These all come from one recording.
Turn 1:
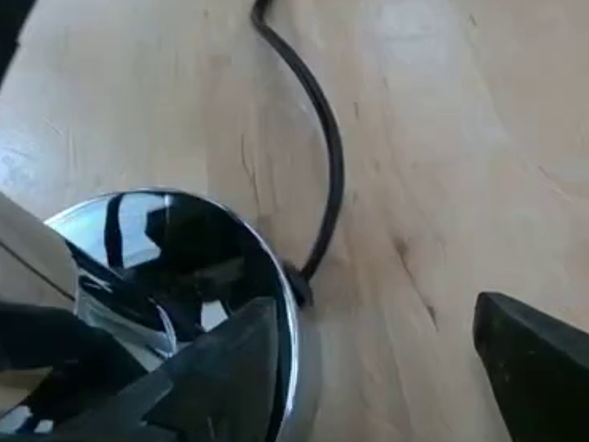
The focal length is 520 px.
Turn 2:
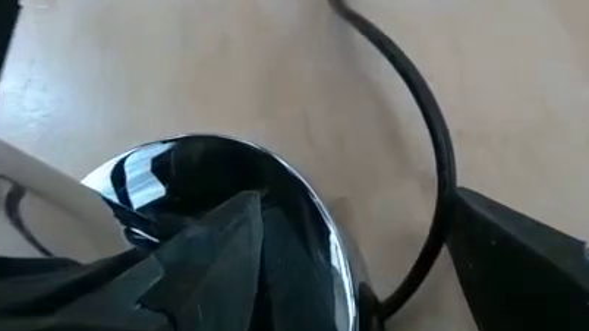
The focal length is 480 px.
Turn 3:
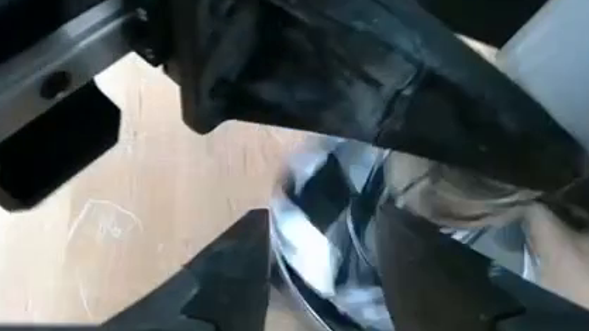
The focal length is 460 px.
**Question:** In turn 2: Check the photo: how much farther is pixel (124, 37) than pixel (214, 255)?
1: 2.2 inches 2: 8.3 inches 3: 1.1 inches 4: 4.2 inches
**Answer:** 4: 4.2 inches

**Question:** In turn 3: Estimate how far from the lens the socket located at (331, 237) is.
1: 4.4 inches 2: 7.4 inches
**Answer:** 2: 7.4 inches

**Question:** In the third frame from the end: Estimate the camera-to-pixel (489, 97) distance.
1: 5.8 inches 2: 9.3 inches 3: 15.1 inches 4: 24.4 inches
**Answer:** 1: 5.8 inches

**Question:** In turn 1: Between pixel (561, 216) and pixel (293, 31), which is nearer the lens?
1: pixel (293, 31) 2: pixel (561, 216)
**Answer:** 2: pixel (561, 216)

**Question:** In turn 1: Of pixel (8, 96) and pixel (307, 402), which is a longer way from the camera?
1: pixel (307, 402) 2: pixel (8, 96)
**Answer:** 2: pixel (8, 96)

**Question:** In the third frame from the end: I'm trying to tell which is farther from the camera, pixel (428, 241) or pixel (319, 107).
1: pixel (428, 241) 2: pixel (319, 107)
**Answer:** 2: pixel (319, 107)

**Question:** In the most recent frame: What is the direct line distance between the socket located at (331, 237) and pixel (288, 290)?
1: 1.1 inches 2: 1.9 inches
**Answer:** 1: 1.1 inches

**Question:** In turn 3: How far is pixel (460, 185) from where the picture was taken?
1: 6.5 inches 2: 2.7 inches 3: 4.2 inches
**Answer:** 3: 4.2 inches

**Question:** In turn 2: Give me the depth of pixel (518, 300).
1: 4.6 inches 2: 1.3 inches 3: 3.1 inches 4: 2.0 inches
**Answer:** 3: 3.1 inches

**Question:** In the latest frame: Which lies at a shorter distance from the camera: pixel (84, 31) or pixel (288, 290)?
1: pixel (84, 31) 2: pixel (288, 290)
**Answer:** 1: pixel (84, 31)

